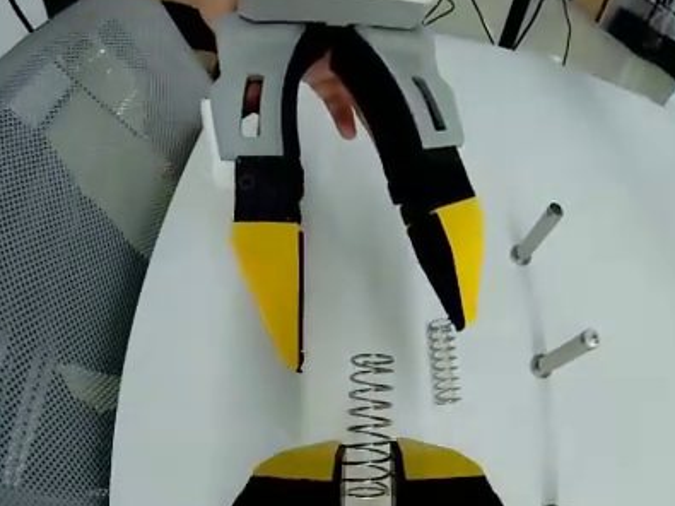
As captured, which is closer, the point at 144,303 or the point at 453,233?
the point at 453,233

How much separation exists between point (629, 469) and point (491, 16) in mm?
3116

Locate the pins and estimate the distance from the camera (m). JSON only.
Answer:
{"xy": [564, 353], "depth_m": 0.170}

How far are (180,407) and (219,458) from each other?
0.04m

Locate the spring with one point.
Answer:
[371, 421]

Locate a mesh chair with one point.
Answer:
[19,327]

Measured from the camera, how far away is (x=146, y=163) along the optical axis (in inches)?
10.58

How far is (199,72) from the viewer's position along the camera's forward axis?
1.068 feet

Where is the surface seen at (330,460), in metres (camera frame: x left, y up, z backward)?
(0.003, -0.059, -0.092)

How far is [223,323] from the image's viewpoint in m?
0.21

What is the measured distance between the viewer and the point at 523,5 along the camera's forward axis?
0.55m

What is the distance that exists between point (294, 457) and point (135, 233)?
9.15 inches

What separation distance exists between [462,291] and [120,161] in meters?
0.26

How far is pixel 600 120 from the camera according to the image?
370mm

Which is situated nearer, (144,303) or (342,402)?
(342,402)

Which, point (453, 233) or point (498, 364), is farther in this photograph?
point (498, 364)

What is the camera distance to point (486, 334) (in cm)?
21.3

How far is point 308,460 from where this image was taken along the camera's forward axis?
91mm

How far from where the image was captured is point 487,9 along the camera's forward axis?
92.23 inches

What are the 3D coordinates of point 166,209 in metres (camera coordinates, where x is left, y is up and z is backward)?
(0.148, 0.040, -0.289)
